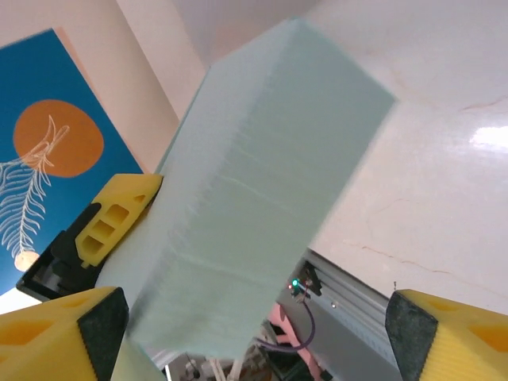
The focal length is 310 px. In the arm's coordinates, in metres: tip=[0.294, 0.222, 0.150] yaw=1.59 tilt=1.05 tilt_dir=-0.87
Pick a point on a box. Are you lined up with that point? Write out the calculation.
Box: at (262, 198)
Where the gripper would land if it went straight down: (263, 297)
Gap right in the picture ≈ -0.019 m
Gap up in the picture ≈ 0.021 m
Picture right, in the arm's axes = (cos(yaw), sin(yaw)) = (cos(1.59), sin(1.59)) = (-0.019, 1.000)
Picture up, in the arm's axes = (-sin(yaw), cos(yaw)) = (-1.000, -0.019)
Move = gap right × picture right + gap up × picture up = -0.019 × (-0.019, 1.000) + 0.021 × (-1.000, -0.019) = (-0.021, -0.019) m
New position = tip + move = (0.294, 0.222) + (-0.021, -0.019) = (0.273, 0.203) m
Distance to move = √((-0.021)² + (-0.019)²) = 0.028 m
Lined up (within 0.02 m)? 0.028 ≥ 0.02, so no
